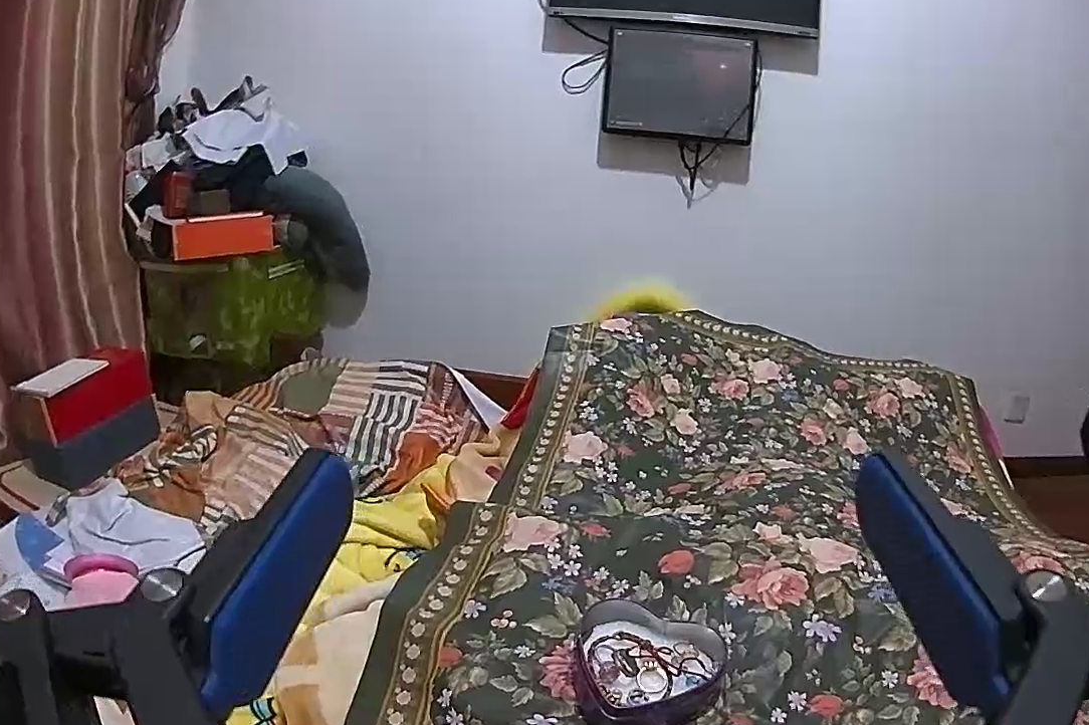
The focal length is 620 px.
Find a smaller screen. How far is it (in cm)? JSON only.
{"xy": [679, 82], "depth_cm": 156.2}
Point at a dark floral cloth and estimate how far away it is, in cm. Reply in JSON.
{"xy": [704, 439], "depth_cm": 83.7}
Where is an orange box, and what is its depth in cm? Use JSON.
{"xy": [222, 235], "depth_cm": 136.6}
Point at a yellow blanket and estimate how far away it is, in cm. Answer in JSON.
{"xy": [383, 539], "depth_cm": 54.1}
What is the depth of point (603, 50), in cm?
164.1
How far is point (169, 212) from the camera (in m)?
1.38
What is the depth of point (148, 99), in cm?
161.6
